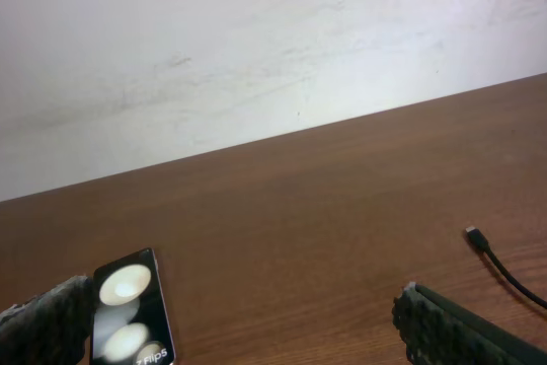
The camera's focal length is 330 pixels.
On which side, left or right, of the fingers is the phone?
Answer: From what I can see, left.
Determine the axial distance between the fingertips and the phone. I need it in m.
Answer: 0.130m from the fingertips.
vertical gripper-frame offset to the phone (m)?
Answer: A correction of 0.184m down.
